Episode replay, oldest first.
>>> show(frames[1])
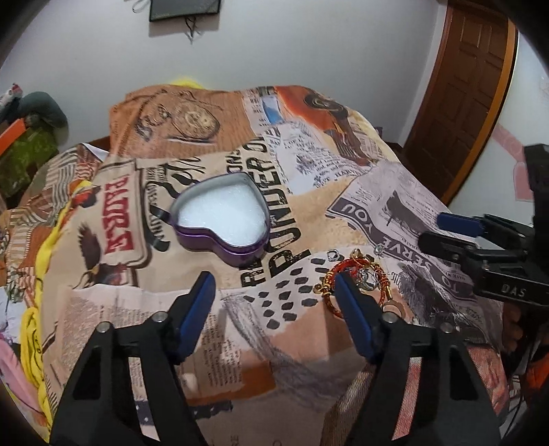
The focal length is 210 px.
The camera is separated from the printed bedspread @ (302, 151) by 345 millimetres.
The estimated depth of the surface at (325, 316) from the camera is 132 millimetres.
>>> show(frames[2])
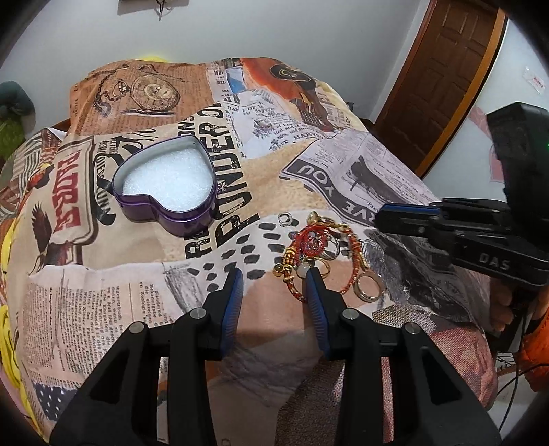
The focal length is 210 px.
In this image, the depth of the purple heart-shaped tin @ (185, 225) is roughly 161 millimetres.
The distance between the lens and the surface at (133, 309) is 115 millimetres.
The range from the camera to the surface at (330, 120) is 492 millimetres.
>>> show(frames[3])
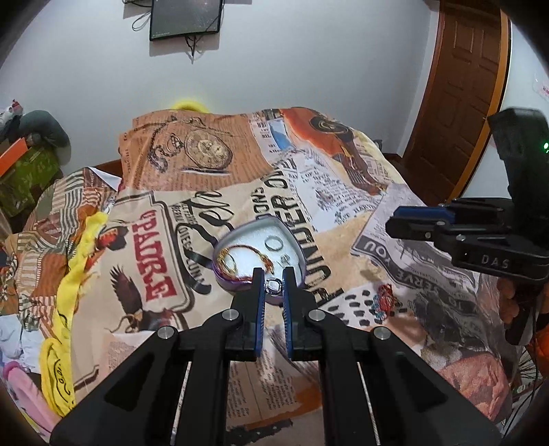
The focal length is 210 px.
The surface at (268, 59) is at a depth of 1038 millimetres.
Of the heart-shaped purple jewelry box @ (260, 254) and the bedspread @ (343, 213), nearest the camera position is the heart-shaped purple jewelry box.
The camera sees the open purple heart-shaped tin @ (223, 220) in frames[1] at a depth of 204 millimetres.
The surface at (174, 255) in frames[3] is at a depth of 233 millimetres.
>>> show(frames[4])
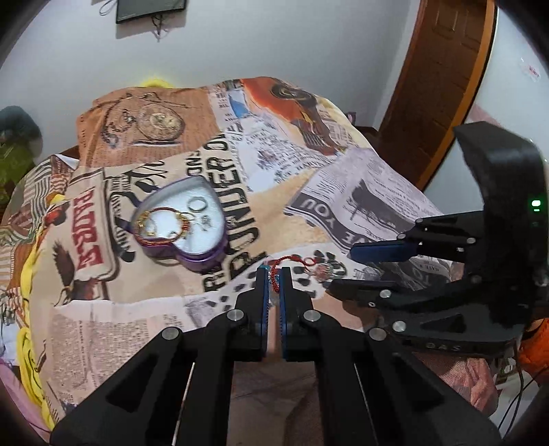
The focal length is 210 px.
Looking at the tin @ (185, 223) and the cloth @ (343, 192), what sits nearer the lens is the tin.
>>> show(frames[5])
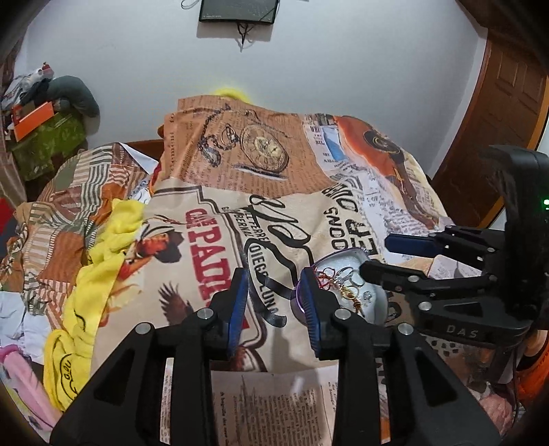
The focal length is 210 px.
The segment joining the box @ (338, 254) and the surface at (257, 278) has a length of 92 millimetres.
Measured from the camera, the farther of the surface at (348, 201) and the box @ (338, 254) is the surface at (348, 201).
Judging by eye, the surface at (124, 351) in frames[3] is 141 millimetres from the camera.
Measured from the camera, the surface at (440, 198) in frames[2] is 958 millimetres away.
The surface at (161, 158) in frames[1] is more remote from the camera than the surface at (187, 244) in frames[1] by 183 millimetres.
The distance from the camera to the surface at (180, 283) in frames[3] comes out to 214 millimetres.
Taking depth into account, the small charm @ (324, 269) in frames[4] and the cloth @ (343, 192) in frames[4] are 115 millimetres apart.
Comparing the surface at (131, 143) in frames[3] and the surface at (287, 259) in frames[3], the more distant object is the surface at (131, 143) in frames[3].
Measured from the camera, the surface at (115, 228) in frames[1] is 183 millimetres away.
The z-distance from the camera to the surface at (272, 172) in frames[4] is 285 millimetres.
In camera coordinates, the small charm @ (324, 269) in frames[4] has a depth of 172 millimetres.
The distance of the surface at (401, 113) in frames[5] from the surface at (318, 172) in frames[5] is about 1421 millimetres.
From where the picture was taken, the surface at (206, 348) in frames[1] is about 134 millimetres away.
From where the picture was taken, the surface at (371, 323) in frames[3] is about 166 millimetres away.
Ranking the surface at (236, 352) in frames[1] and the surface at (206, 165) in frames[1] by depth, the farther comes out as the surface at (206, 165) in frames[1].
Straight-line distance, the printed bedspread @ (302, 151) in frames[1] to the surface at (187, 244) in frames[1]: 246 millimetres.
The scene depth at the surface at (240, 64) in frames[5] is 951 millimetres.
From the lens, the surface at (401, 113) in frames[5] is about 1307 millimetres away.
